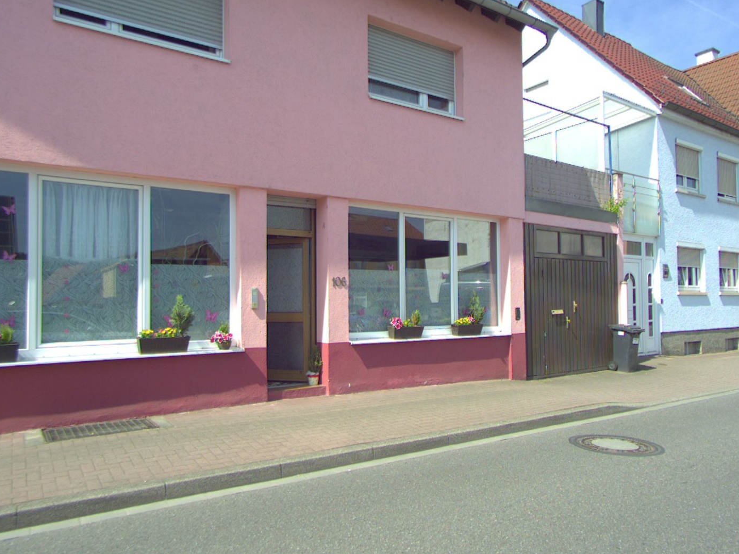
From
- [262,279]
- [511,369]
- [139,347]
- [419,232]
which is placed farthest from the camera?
[419,232]

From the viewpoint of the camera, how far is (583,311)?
36.4 feet

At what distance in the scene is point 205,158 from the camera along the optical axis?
6.29 meters

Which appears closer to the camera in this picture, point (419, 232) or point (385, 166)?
point (385, 166)

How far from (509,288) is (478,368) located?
5.05 feet

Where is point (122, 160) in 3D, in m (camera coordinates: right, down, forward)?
(-2.78, -1.25, 5.70)

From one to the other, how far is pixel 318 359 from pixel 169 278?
2394 mm

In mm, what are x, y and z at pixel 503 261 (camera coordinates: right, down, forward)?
(2405, -268, 9698)

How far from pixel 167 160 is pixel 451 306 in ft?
16.9

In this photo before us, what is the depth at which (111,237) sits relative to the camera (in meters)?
5.90

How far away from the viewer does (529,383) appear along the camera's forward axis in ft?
29.1

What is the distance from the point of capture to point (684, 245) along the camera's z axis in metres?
14.9

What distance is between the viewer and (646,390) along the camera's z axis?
902 centimetres

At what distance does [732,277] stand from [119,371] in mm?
17752

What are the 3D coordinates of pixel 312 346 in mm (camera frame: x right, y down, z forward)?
(-841, 986, 7600)

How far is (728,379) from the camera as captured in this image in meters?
10.3

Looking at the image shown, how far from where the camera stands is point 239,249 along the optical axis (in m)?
6.70

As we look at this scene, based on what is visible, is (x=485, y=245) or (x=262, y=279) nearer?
(x=262, y=279)

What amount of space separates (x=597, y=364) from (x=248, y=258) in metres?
8.10

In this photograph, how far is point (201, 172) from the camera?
6.23 meters

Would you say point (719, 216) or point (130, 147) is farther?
point (719, 216)

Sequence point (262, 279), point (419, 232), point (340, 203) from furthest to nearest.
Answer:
point (419, 232)
point (340, 203)
point (262, 279)

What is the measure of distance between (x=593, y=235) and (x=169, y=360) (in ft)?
30.4
